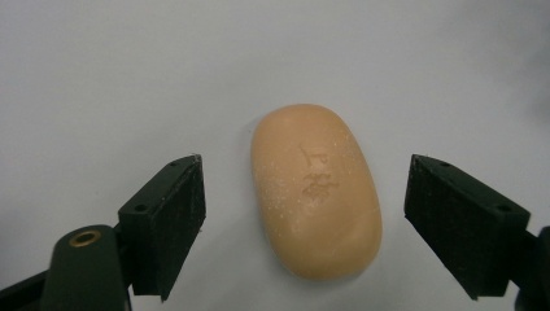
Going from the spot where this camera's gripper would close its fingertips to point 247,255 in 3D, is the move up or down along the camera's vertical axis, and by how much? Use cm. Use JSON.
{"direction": "down", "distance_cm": 4.2}

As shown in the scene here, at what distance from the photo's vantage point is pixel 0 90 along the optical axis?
0.182 meters

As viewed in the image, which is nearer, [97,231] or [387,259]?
[97,231]

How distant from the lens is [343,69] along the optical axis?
0.196 metres

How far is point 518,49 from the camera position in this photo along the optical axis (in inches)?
8.25

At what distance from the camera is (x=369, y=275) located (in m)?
0.137

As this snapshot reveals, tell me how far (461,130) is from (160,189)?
181mm

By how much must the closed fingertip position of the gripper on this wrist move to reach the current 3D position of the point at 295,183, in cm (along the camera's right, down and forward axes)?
(0.0, 0.5, 1.7)

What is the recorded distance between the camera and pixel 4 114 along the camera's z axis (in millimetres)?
174

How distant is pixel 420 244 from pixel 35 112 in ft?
0.783

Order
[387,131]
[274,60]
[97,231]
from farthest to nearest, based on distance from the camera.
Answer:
[274,60] > [387,131] > [97,231]

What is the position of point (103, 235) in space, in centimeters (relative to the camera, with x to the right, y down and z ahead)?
(-4.0, 1.8, 6.5)

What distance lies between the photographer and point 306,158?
0.445ft

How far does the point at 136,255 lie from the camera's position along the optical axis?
67 mm

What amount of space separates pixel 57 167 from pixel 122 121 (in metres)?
0.043

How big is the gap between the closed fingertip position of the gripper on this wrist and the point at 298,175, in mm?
18

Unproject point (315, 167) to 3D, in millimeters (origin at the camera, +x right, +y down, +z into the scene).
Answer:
(19, 6, 134)

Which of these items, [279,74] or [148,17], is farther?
[148,17]

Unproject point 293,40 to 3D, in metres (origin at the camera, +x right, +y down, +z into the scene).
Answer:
(0.014, -0.085, 0.207)

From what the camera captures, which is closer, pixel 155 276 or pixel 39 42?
pixel 155 276

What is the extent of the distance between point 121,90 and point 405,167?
18.5 cm

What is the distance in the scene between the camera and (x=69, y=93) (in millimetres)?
182

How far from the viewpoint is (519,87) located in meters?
0.193

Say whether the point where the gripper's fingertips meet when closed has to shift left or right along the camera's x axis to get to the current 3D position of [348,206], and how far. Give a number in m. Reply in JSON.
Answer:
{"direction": "right", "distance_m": 0.023}

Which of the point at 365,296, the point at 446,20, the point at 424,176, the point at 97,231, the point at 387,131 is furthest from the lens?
the point at 446,20

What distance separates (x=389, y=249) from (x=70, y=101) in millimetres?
210

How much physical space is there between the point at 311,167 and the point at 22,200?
155 millimetres
